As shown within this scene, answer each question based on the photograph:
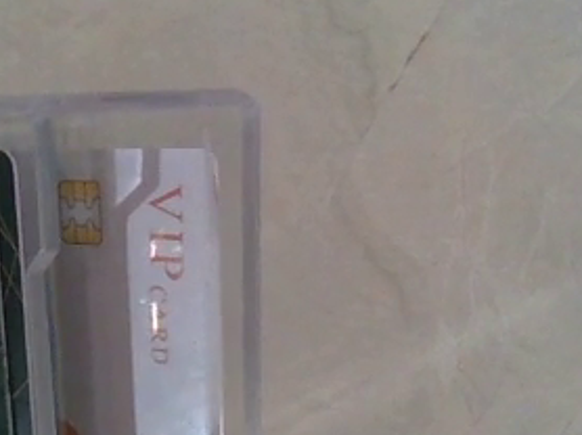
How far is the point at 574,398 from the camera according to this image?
0.809 ft

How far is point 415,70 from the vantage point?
212 mm

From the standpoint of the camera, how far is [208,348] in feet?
0.449

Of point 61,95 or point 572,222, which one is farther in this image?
point 572,222

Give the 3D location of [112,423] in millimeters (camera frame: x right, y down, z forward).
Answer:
(-32, 36, 141)

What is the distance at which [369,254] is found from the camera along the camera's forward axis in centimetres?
21.3

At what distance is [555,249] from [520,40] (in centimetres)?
5.8

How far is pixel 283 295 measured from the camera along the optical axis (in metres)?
0.204

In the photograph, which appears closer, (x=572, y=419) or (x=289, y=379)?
(x=289, y=379)

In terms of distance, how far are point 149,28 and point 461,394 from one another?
0.129 metres

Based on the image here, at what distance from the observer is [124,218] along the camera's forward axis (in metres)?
0.137

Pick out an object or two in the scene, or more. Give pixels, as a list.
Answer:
- clear box (151, 109)

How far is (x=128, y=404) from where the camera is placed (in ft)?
0.459

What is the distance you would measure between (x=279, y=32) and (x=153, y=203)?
0.076 meters

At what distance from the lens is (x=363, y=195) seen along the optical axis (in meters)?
0.210

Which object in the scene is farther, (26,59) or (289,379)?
(289,379)

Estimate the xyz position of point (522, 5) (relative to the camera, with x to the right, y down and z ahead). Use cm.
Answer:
(5.8, -5.4, 22.3)

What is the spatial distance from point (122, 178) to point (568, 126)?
0.142 meters
